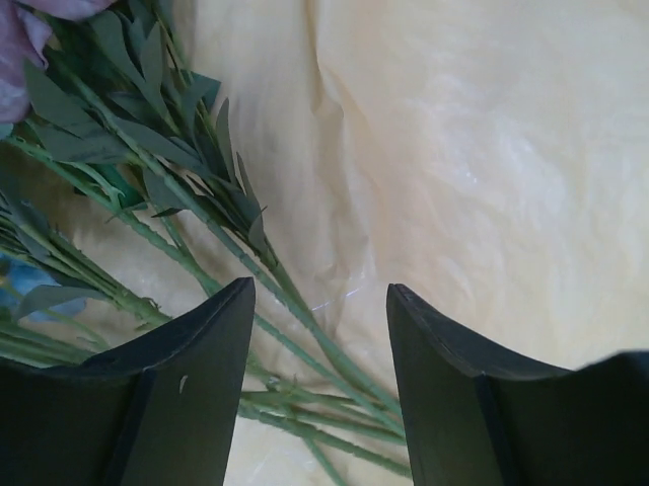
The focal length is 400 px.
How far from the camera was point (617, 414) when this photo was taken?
0.037 metres

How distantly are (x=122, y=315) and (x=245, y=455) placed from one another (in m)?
0.112

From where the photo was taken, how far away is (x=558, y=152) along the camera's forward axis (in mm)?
230

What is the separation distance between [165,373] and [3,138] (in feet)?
0.501

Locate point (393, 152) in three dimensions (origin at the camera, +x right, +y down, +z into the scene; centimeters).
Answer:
(3.7, -5.0, 21.9)

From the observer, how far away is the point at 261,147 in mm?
209

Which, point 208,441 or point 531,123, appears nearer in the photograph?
point 208,441

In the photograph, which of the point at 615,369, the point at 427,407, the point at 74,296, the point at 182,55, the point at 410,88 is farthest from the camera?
the point at 410,88

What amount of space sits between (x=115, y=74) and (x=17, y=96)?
0.034 m

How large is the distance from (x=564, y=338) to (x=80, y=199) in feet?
0.999

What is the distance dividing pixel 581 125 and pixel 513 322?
0.414 ft

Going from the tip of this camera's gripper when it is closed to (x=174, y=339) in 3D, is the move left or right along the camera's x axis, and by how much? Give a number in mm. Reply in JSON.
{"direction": "left", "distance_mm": 30}

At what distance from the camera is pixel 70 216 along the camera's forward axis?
0.199 meters

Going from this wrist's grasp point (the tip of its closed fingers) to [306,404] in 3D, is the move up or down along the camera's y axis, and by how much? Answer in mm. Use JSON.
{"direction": "down", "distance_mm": 79}

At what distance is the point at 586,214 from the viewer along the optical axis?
9.52 inches

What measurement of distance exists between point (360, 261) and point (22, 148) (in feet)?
0.549

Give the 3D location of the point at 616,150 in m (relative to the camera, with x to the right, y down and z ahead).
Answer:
(0.174, -0.055, 0.235)

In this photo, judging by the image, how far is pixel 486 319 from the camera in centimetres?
25.1

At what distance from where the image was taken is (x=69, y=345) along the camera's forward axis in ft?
0.603

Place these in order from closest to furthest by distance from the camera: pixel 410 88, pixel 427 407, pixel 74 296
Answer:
pixel 427 407 → pixel 74 296 → pixel 410 88

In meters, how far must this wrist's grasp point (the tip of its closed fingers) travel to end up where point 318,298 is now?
0.079

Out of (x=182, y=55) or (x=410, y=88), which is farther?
(x=410, y=88)

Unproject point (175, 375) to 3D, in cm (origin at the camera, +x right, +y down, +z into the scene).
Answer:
(-2.8, 2.5, 7.3)

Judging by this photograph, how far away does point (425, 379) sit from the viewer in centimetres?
9.2

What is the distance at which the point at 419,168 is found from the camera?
0.223 metres

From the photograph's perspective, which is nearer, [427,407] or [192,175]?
[427,407]

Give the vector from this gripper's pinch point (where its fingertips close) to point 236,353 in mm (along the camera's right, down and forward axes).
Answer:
(-24, 16, -28)
